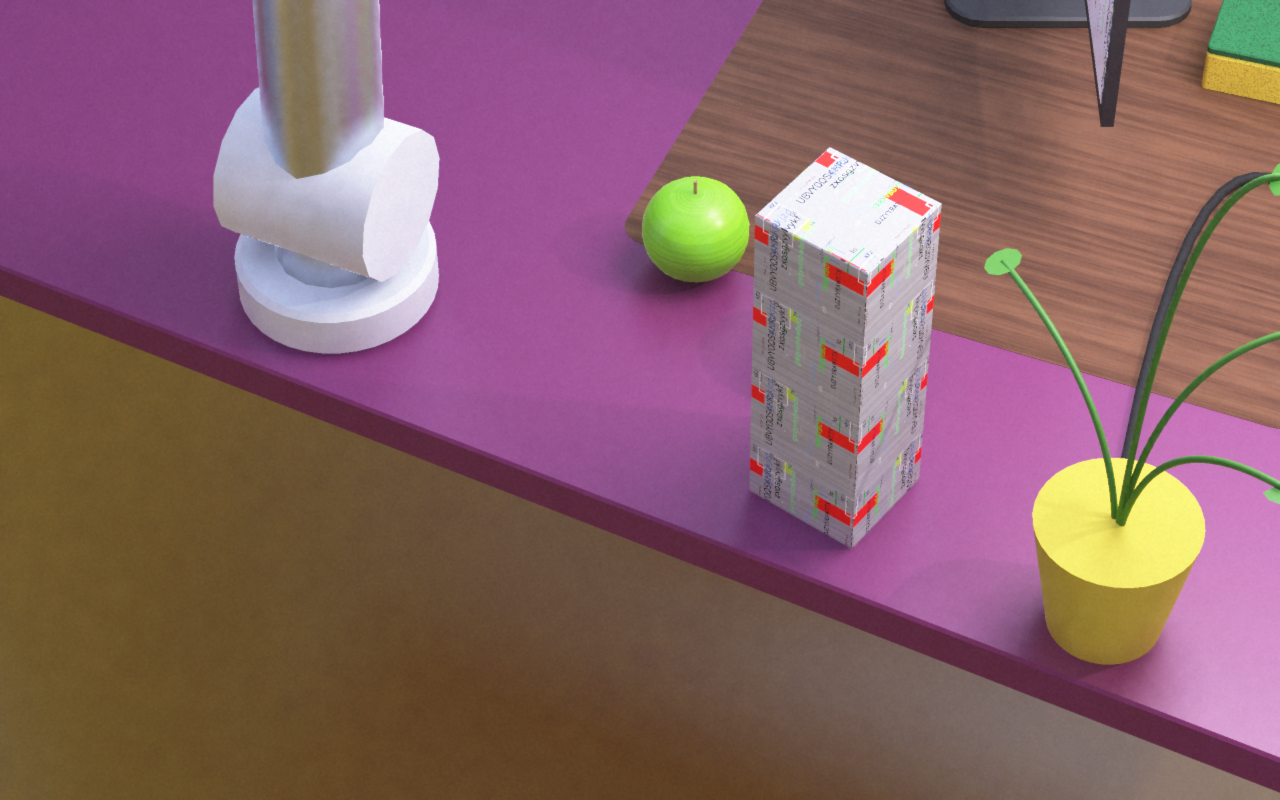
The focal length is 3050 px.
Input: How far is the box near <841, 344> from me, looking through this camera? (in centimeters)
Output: Roughly 166 cm.
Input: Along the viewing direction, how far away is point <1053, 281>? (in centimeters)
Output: Its depth is about 192 cm.
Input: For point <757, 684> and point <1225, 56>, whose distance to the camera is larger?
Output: Point <757, 684> lies farther out.
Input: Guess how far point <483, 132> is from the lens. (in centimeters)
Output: Estimated at 203 cm.
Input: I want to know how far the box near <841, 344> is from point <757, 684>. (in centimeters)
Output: That's roughly 90 cm.
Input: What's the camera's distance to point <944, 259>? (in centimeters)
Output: It's 194 cm away.
